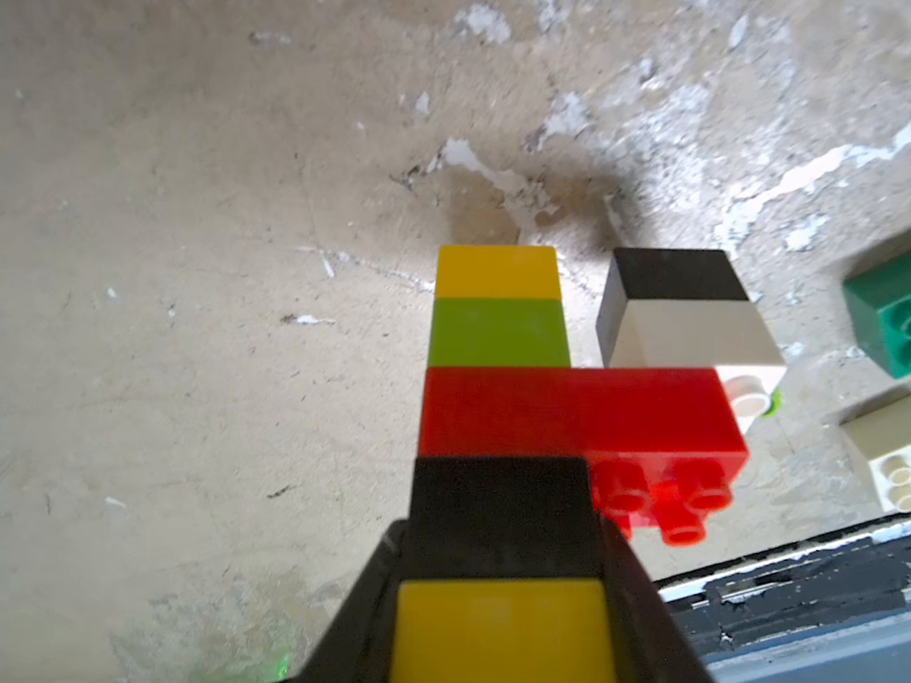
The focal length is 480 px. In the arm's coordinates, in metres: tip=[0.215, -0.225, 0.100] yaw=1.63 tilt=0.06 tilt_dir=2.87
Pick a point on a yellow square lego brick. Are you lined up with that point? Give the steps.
Yellow square lego brick: pixel (500, 645)
Spot straight below the gripper: (502, 315)
Gap right in the picture ≈ -0.001 m
Gap up in the picture ≈ 0.011 m (as if seen from straight overhead; perspective puts the point's pixel below the landing spot)
Picture right, in the arm's axes = (cos(yaw), sin(yaw)) = (cos(1.63), sin(1.63)) = (-0.059, 0.998)
Picture up, in the arm's axes = (-sin(yaw), cos(yaw)) = (-0.998, -0.059)
Move = gap right × picture right + gap up × picture up = -0.001 × (-0.059, 0.998) + 0.011 × (-0.998, -0.059) = (-0.011, -0.002) m
Target = tip + move = (0.215, -0.225) + (-0.011, -0.002) = (0.204, -0.227) m
Length of the move = √((-0.011)² + (-0.002)²) = 0.011 m
Lined up (within 0.02 m)? 0.011 < 0.02, so yes
